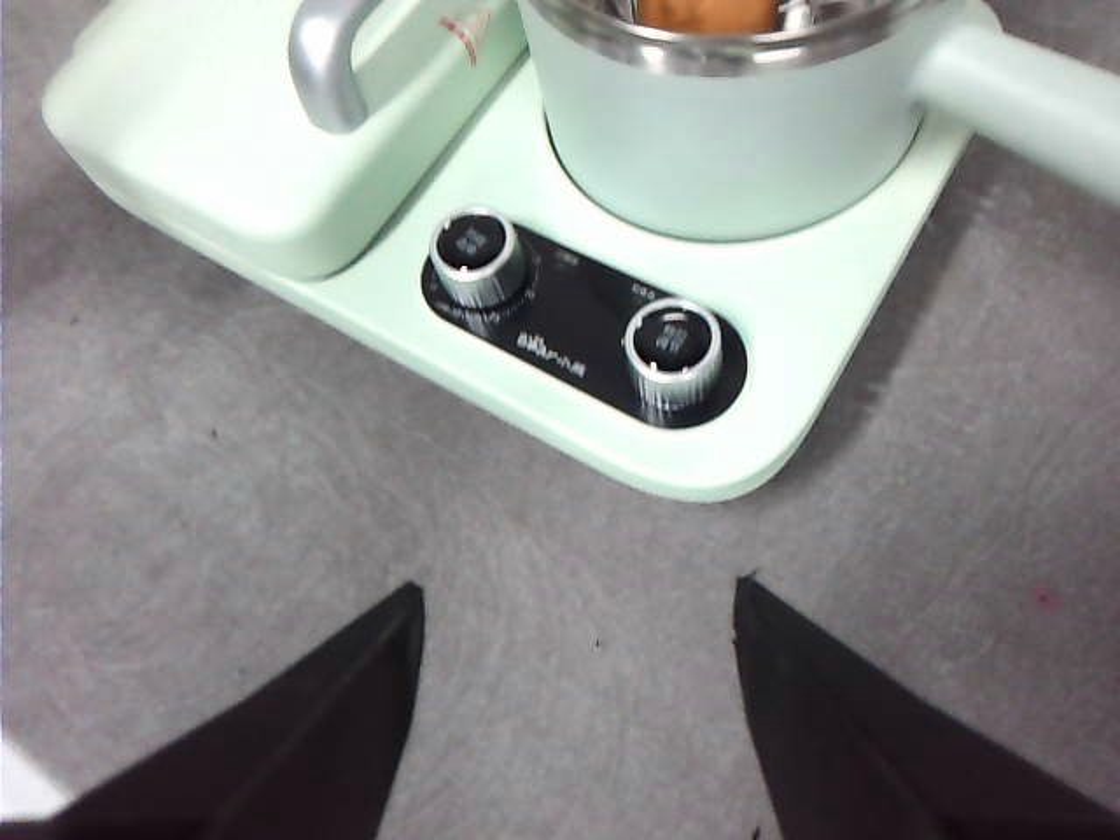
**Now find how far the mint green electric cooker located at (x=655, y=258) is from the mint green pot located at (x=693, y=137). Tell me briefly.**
About 0.058 meters apart.

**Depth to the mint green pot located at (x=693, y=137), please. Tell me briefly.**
About 0.256 meters from the camera.

